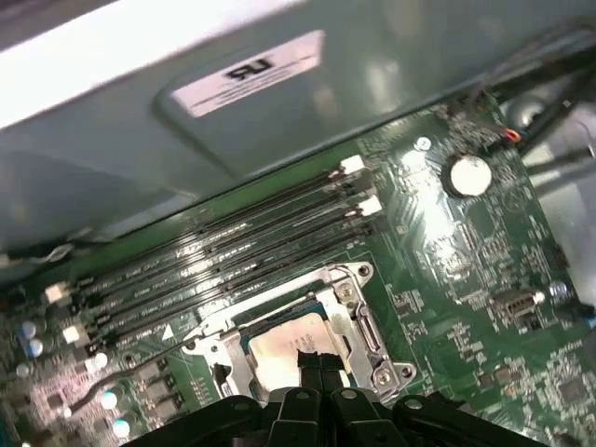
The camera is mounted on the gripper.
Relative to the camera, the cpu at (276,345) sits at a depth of 17.9 cm.
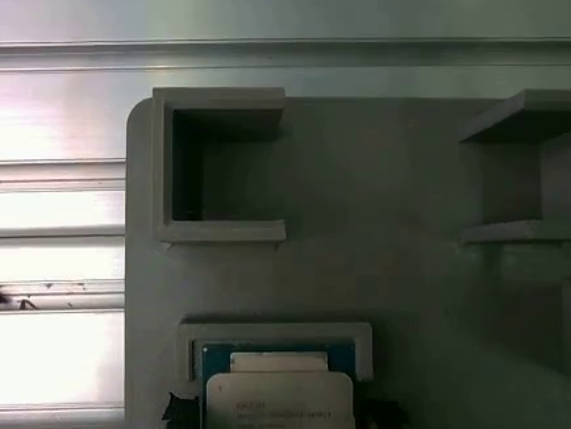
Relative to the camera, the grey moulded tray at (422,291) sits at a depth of 16.9 cm.
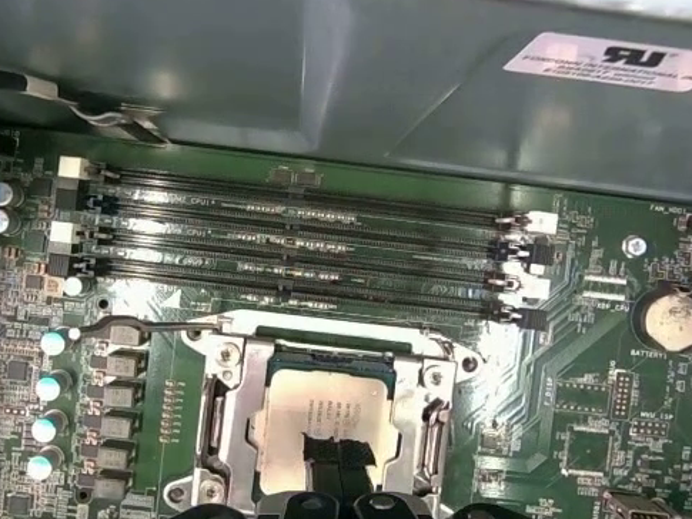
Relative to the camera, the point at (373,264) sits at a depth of 19.5 cm.
